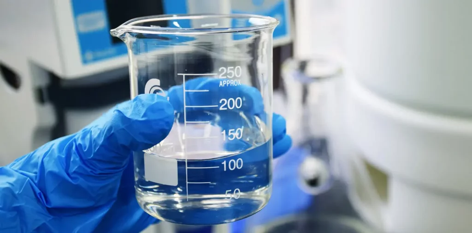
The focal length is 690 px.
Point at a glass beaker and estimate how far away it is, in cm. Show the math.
Pixel: (204, 115)
Opposite edges: (200, 15), (210, 224)
Size in the image = √((210 − 200)² + (224 − 15)²) = 209 px
Physical size ≈ 9.9 cm
Distance = focal length × physical size ÷ size in the image = 690 × 9.9 ÷ 209 = 32.7 cm
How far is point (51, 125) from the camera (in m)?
0.436
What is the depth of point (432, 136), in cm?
37.1
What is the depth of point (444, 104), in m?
0.364
